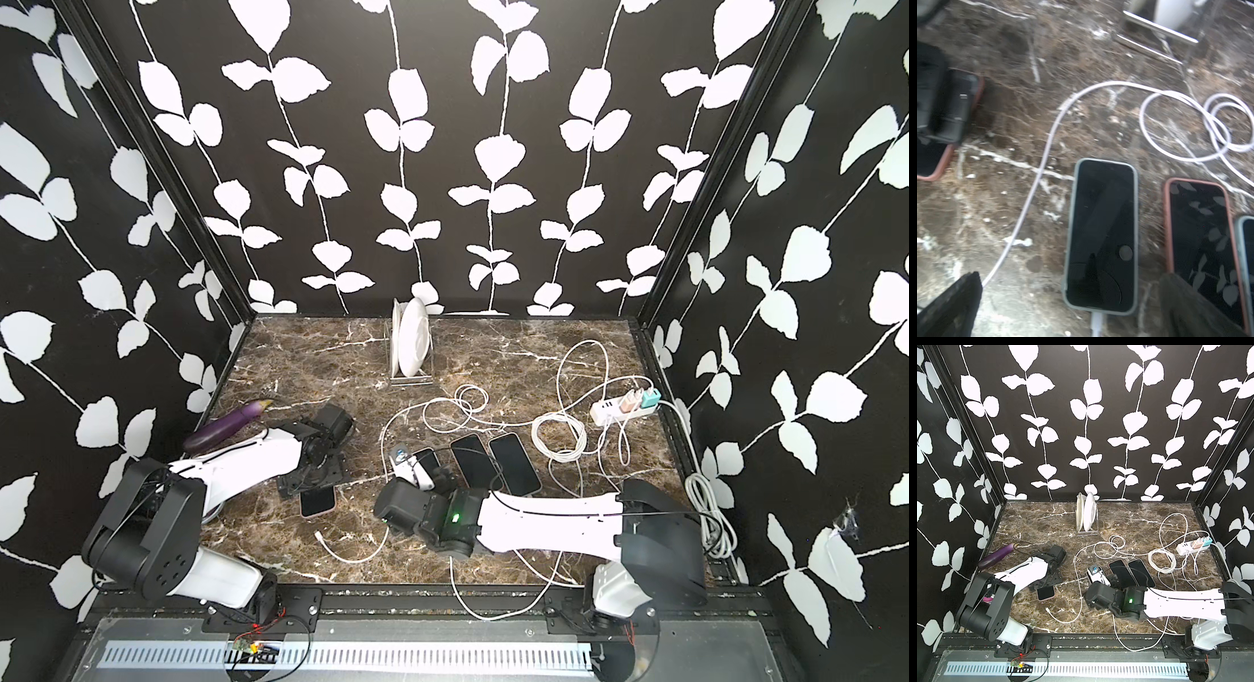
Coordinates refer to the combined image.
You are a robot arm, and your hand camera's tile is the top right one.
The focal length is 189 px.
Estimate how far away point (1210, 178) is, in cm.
24.1
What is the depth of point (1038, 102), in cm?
26.2
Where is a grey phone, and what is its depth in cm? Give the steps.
Location: (1103, 233)
Edge pixels: (1068, 233), (1137, 239)
Size in the image = sqrt((1137 - 1068)^2 + (239 - 233)^2) = 69 px
Physical size: about 7.4 cm
Depth = focal length * physical size / size in the image = 189 * 7.4 / 69 = 20.3 cm
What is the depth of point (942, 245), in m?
0.199
